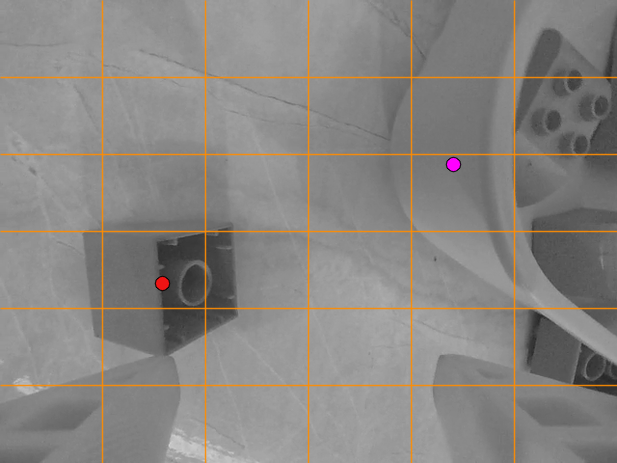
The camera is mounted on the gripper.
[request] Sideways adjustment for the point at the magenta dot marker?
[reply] Right 1.4 inches.
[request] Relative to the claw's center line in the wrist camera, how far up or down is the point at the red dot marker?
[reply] Up 0.6 inches.
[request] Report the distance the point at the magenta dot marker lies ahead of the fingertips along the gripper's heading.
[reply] Roughly 0.9 inches.
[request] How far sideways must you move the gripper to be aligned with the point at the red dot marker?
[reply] Left 1.6 inches.
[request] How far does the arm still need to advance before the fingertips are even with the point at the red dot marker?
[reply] Roughly 0.8 inches.
